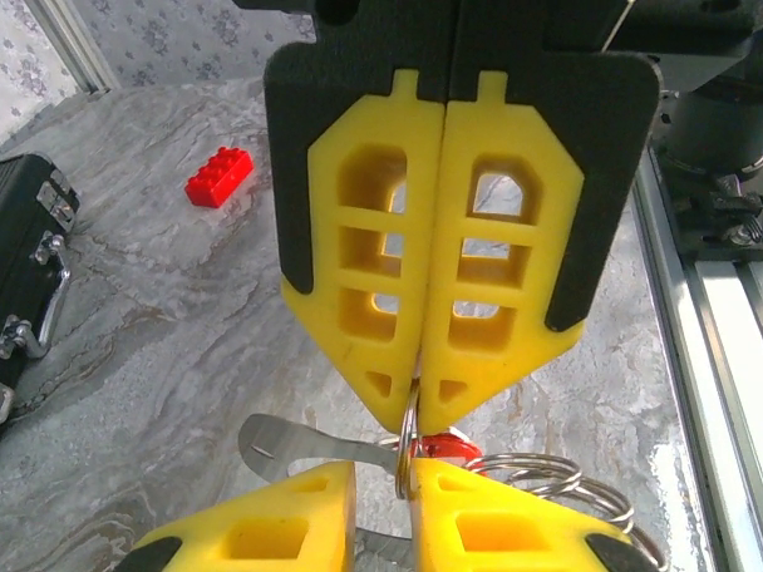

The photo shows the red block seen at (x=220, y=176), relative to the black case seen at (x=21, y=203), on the right.
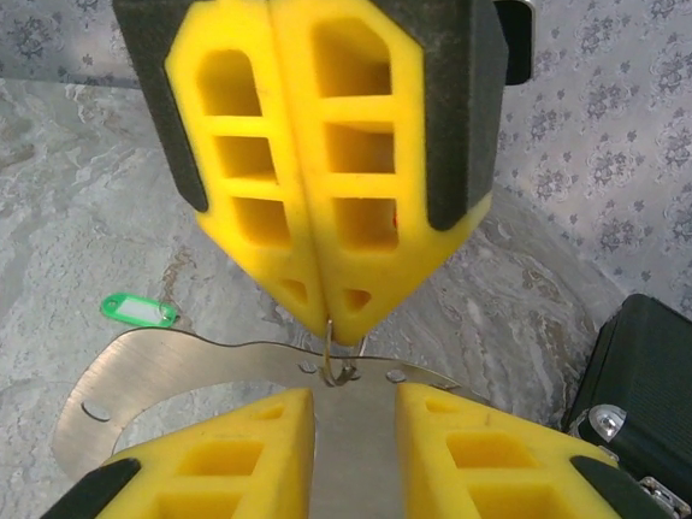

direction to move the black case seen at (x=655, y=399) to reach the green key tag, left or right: left
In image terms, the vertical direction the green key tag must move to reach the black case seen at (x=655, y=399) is down.
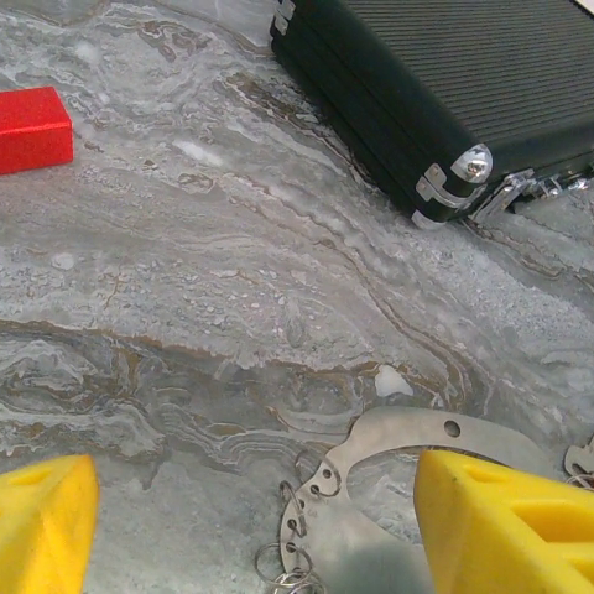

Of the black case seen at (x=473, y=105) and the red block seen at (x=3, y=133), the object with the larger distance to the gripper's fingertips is the black case.
